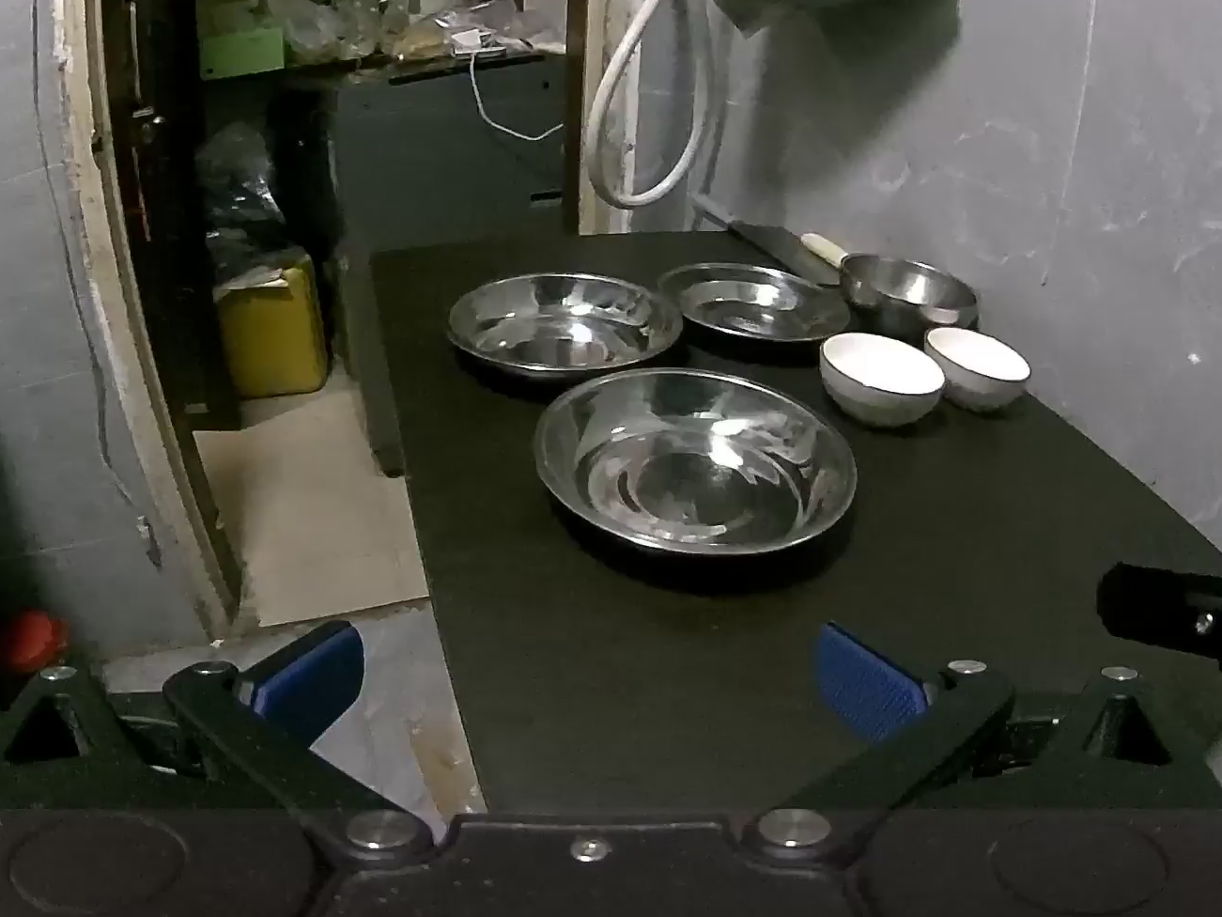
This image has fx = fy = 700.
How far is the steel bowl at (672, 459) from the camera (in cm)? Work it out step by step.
Physical size ≈ 16.2 cm
Opposite edges: (534, 448), (855, 476)
Size in pixels = √((855 - 534)² + (476 - 448)²) = 322 px
Distance from the camera = focal length · physical size / size in pixels = 700 · 16.2 / 322 = 35.2 cm
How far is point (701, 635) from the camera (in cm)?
29.1
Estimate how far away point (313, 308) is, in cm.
173.4
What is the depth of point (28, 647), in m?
0.822
